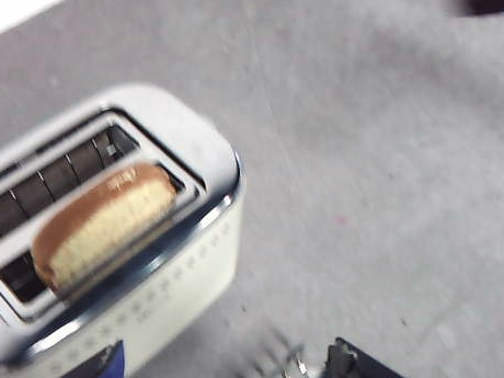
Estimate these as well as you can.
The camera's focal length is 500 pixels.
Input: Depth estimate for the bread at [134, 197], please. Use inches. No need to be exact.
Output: 13 in.
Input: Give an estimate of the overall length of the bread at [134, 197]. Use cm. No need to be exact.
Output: 11 cm.
